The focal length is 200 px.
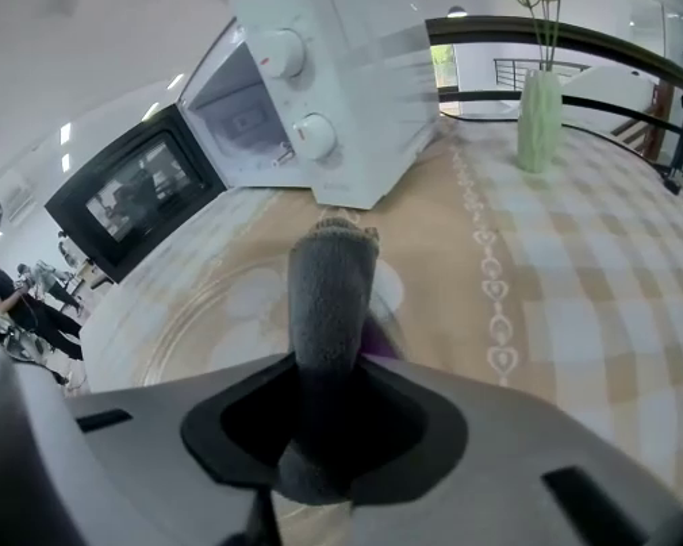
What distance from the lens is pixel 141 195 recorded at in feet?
1.00

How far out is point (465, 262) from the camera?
152mm

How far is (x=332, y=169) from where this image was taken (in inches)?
7.30

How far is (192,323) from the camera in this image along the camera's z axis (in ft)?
0.61

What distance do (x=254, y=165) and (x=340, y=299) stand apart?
0.47 meters

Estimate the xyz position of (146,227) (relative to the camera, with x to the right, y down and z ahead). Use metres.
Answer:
(-0.439, -0.094, 0.337)

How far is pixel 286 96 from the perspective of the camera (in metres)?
0.14

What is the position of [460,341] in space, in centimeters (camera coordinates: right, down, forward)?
(7.5, 4.4, 11.9)

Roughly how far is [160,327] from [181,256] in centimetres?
15.7

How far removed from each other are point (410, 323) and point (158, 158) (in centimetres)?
54.5

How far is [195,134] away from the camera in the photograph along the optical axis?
1.059 ft

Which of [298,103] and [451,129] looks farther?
[451,129]

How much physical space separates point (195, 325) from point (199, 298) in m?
0.04

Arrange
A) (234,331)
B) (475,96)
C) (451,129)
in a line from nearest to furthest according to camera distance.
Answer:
(234,331) < (451,129) < (475,96)

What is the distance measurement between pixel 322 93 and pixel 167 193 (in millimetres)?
441

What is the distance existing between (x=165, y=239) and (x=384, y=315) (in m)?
0.51

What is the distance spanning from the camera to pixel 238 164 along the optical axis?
41.1 cm

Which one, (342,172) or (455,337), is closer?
(455,337)

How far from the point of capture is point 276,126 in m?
0.46

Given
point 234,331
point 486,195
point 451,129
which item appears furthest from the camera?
point 451,129

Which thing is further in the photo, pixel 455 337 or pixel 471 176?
pixel 471 176

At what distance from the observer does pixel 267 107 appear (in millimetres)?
430

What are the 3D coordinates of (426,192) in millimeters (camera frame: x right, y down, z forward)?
(102, -93, 222)
